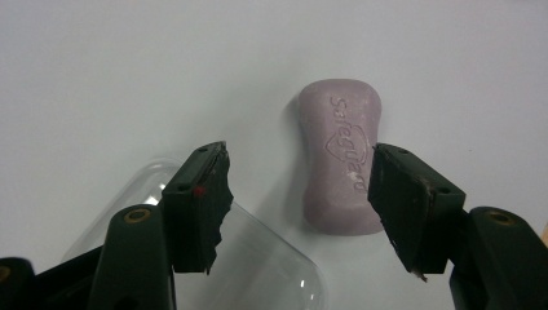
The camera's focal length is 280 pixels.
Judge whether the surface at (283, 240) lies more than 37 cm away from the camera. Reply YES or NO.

NO

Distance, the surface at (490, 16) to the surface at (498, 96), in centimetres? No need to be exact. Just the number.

7

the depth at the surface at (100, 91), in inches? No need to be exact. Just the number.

8

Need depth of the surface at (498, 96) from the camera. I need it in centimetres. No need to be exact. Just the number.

19

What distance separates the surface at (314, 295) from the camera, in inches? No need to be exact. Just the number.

6

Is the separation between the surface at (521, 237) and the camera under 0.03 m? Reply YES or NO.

NO

